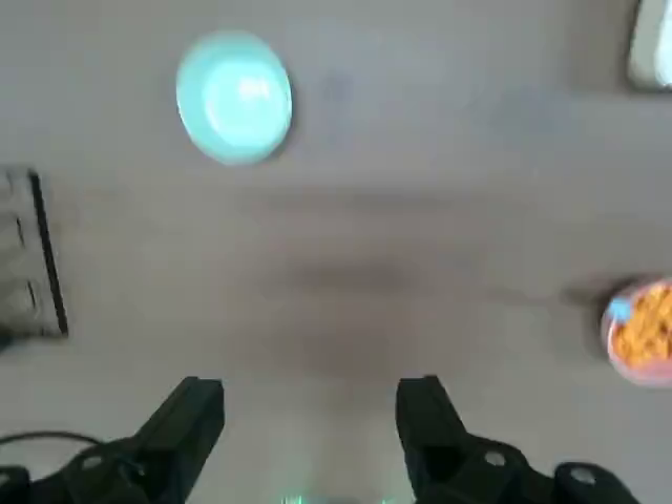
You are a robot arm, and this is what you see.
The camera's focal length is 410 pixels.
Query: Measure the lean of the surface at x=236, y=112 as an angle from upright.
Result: ~89 deg.
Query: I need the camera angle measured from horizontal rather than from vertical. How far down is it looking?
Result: ~73 deg.
